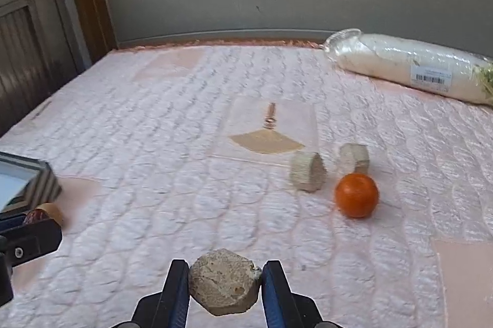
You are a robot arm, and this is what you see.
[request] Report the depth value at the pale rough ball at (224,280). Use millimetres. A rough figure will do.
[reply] Around 110mm.
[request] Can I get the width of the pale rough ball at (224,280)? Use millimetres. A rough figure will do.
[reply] Around 27mm.
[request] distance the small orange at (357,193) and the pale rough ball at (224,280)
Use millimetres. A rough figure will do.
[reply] Around 143mm.
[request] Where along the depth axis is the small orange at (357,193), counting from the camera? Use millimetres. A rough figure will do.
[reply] Around 210mm.
